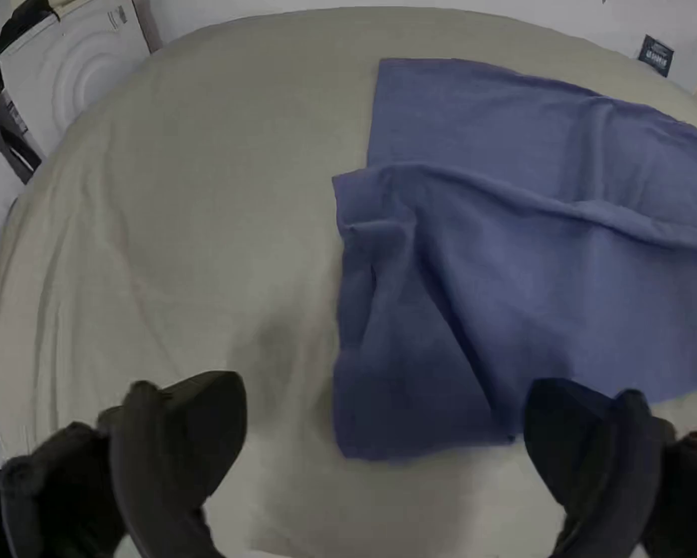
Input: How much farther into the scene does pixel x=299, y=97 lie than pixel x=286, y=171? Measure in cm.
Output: 5.3 cm
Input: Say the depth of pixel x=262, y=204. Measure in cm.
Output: 18.2 cm
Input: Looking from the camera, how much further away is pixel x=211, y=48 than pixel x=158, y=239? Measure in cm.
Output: 26.2 cm
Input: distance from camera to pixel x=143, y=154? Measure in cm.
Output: 24.6 cm
